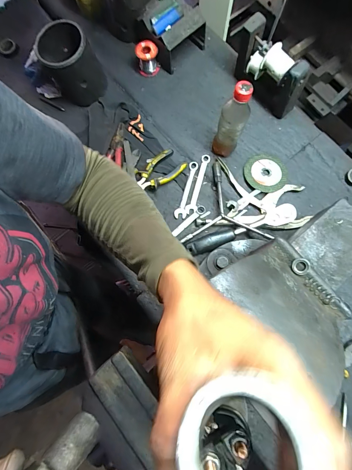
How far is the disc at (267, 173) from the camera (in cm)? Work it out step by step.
Opposite edges: (243, 173), (286, 173)
Physical size parallel to the image plane ~ 9.9 cm
Apparent size = 286 - 243 = 43 px
Focal length ~ 260 px
Distance = focal length * physical size / apparent size = 260 * 9.9 / 43 = 59.9 cm
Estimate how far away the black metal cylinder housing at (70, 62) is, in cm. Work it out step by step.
Opposite edges: (48, 23), (92, 103)
Physical size parallel to the image plane ~ 21.1 cm
Apparent size = sqrt((92 - 48)**2 + (103 - 23)**2) = 91 px
Distance = focal length * physical size / apparent size = 260 * 21.1 / 91 = 60.3 cm
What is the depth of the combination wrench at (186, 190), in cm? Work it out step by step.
Opposite edges: (193, 161), (178, 218)
Physical size parallel to the image plane ~ 13.4 cm
Apparent size = sqrt((193 - 178)**2 + (218 - 161)**2) = 59 px
Distance = focal length * physical size / apparent size = 260 * 13.4 / 59 = 59.1 cm
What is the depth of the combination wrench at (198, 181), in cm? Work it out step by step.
Opposite edges: (208, 154), (189, 213)
Physical size parallel to the image plane ~ 14.0 cm
Apparent size = sqrt((208 - 189)**2 + (213 - 154)**2) = 62 px
Distance = focal length * physical size / apparent size = 260 * 14.0 / 62 = 58.7 cm
